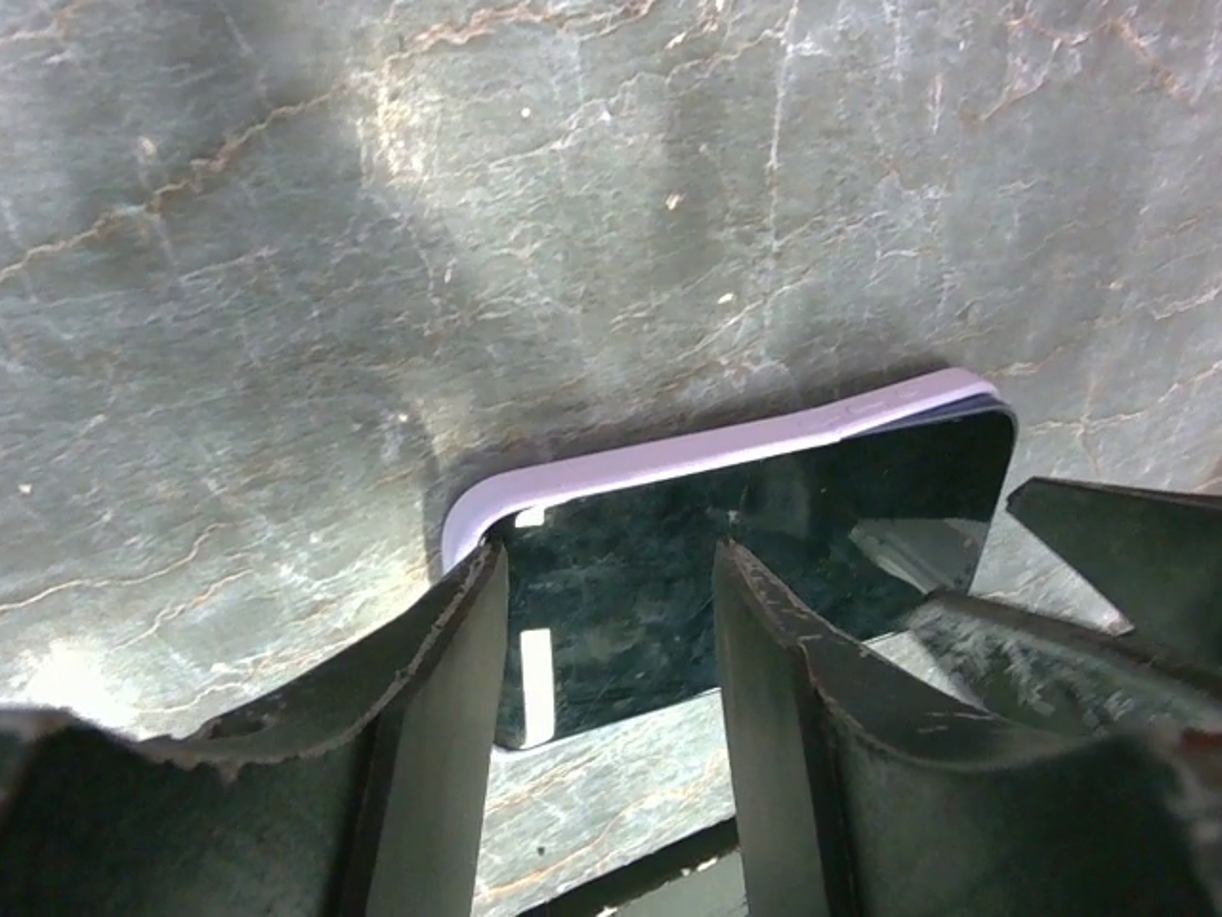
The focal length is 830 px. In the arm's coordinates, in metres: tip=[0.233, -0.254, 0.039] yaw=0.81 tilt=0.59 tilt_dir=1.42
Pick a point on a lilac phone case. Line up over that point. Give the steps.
Lilac phone case: at (543, 486)
Going straight down, the gripper lands at: (562, 508)
Gap right in the picture ~ -0.003 m
Gap up in the picture ~ 0.004 m
Picture right, in the arm's axes = (cos(yaw), sin(yaw)) = (cos(0.81), sin(0.81)) = (0.689, 0.724)
Picture up, in the arm's axes = (-sin(yaw), cos(yaw)) = (-0.724, 0.689)
Move = gap right * picture right + gap up * picture up = -0.003 * (0.689, 0.724) + 0.004 * (-0.724, 0.689) = (-0.005, 0.001) m
Goal = tip + move = (0.233, -0.254) + (-0.005, 0.001) = (0.228, -0.253) m
Length of the move = sqrt((-0.005)**2 + 0.001**2) = 0.005 m
Lined up before moving (within 0.02 m)? 0.005 < 0.02, so yes
